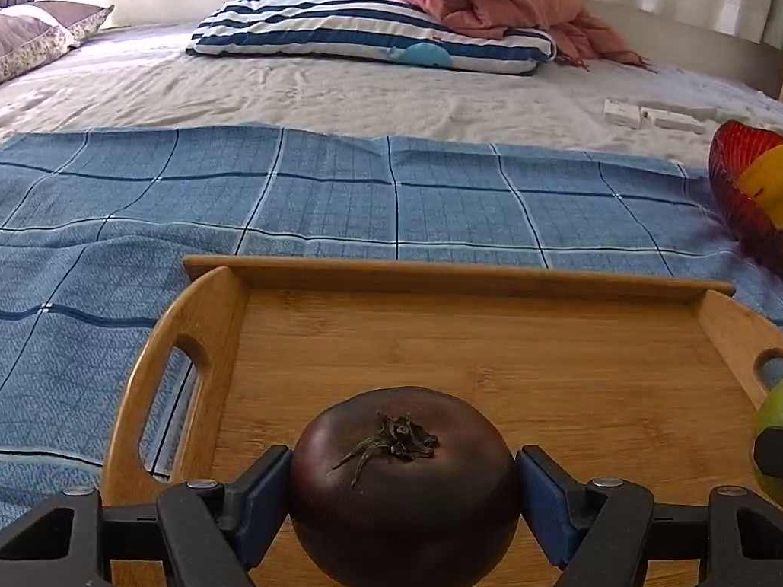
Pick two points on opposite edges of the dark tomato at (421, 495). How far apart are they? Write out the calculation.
Real size ≈ 5.6 cm
Endpoints: (288, 495), (521, 495)
Size in pixels = 521 - 288 = 233 px
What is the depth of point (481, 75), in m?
0.92
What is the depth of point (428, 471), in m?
0.12
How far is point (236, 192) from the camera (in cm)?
44.2
